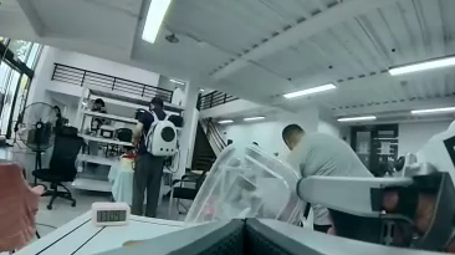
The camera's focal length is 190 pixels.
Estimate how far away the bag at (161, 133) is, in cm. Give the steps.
Actual size ≈ 42.8 cm
Endpoints: (161, 120), (161, 156)
Size in pixels = 156 − 120 = 36 px
Distance from the camera = focal length × actual size ÷ size in pixels = 190 × 42.8 ÷ 36 = 225.9 cm
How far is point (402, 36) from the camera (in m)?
2.033
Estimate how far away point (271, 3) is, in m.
2.000
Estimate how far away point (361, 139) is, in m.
4.759
